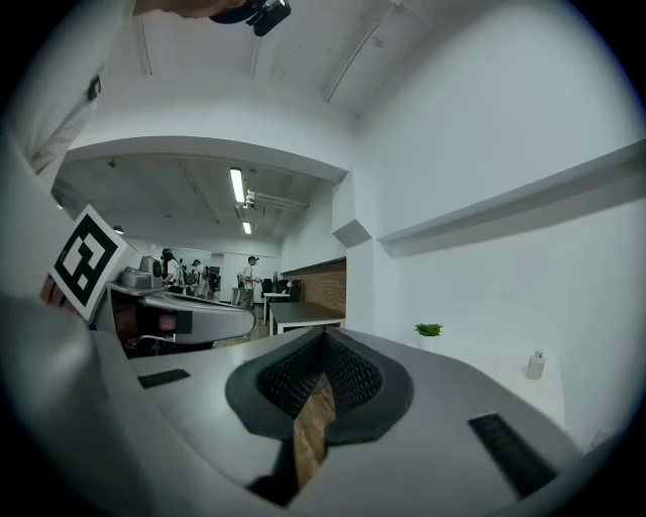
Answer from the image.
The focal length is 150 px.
Tell me the distance from the viewpoint to the point at (322, 117). Use a full sentence.
From the lens, the point at (322, 117) is about 135 centimetres away.
Depth estimate for the point at (430, 136), please. Use a full sentence.
From the lens, the point at (430, 136) is about 71 centimetres away.
Given 330 centimetres, is the point at (223, 296) nearer the camera than that? Yes or no?
no
Which is the far one, the point at (424, 267) or the point at (338, 187)? Use a full sentence.
Looking at the point at (424, 267) and the point at (338, 187), the one further back is the point at (338, 187).
For this image, determine the depth of the point at (386, 194). Use a full sentence.
The point at (386, 194) has a depth from the camera of 110 centimetres.
